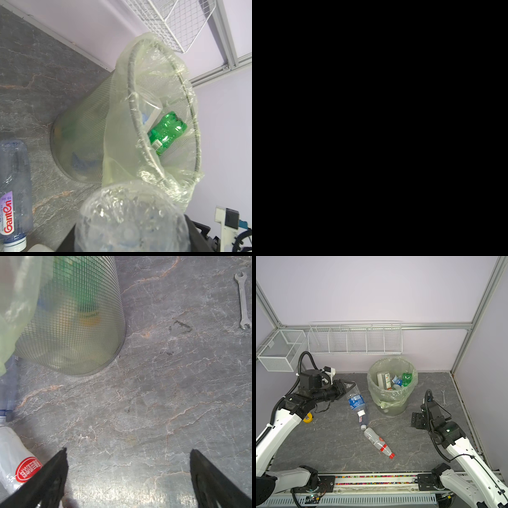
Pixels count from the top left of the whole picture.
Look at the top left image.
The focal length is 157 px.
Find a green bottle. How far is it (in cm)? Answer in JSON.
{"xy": [166, 131], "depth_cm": 37.8}
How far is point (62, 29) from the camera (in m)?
0.470
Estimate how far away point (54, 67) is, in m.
0.433
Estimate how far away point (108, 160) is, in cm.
22.1
